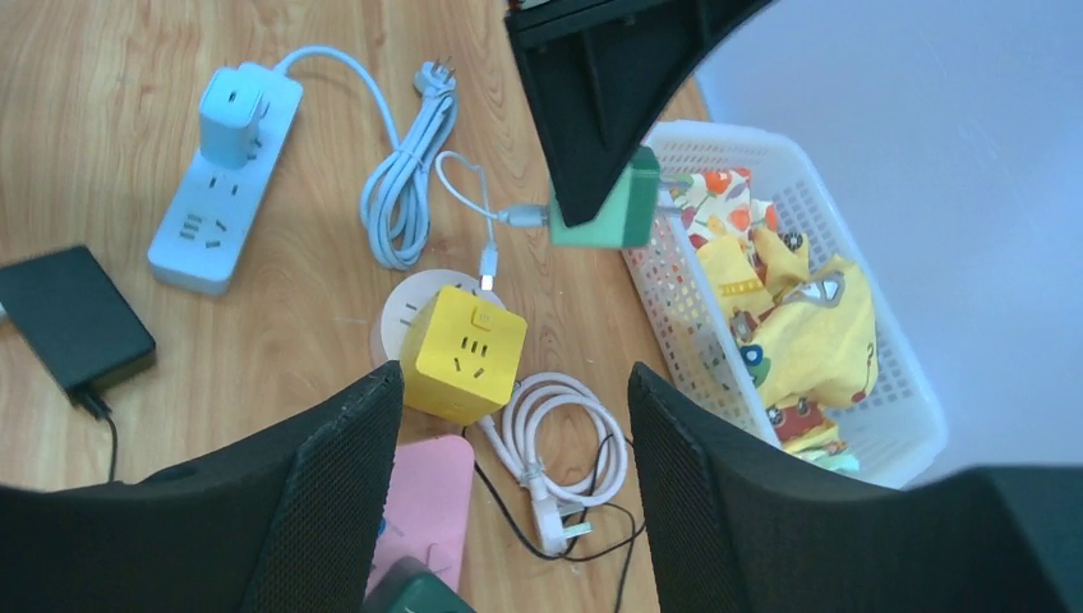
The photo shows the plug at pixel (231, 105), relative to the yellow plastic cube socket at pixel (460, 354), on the left.
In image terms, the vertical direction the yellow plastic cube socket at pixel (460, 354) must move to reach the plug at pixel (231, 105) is up.
